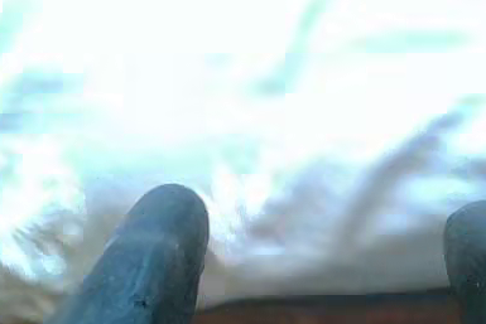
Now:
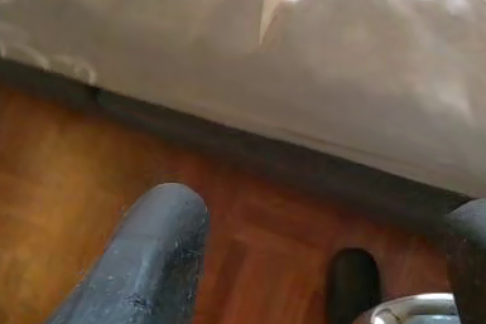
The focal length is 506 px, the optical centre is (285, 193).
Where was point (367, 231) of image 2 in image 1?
out of view
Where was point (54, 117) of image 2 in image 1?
hidden
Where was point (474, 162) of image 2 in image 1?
out of view
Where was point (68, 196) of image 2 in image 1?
out of view
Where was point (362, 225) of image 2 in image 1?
out of view
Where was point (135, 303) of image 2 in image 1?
on the gripper
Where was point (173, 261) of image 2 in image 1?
on the gripper
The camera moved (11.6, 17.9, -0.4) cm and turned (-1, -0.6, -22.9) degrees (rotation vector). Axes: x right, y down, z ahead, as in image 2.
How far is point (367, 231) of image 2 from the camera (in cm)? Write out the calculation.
Match in image 1: out of view, so can't triangulate
Estimated depth ≈ 68.8 cm
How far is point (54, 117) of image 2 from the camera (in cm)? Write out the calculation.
Match in image 1: hidden, so can't triangulate
Estimated depth ≈ 71.7 cm
